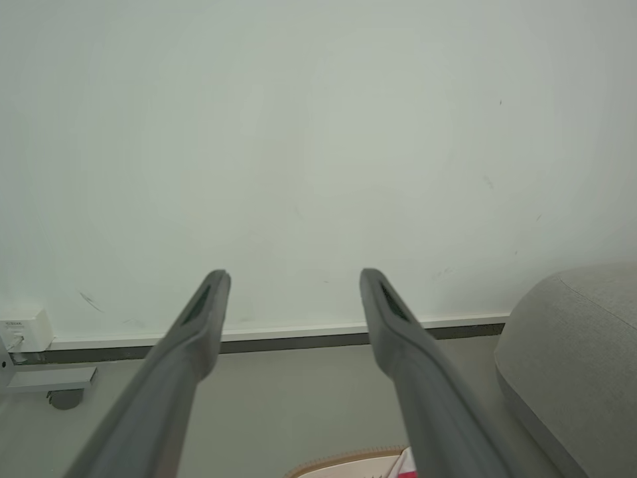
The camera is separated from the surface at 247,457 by 55.9 cm.
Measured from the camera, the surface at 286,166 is 64.7 cm away.
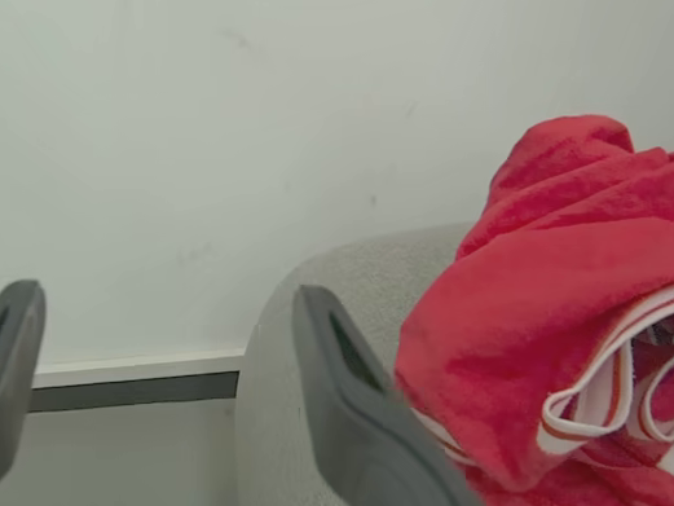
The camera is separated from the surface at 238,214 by 67.0 cm.
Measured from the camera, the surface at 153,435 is 72.1 cm away.
